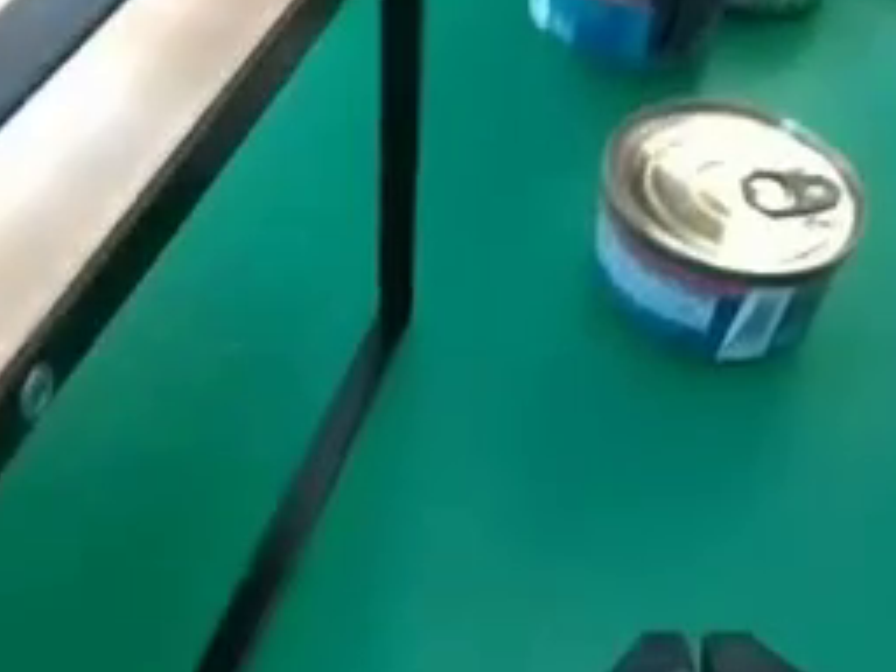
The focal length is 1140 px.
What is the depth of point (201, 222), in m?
0.367
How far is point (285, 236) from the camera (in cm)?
36.9
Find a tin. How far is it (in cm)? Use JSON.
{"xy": [733, 190], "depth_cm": 36.2}
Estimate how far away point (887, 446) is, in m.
0.358
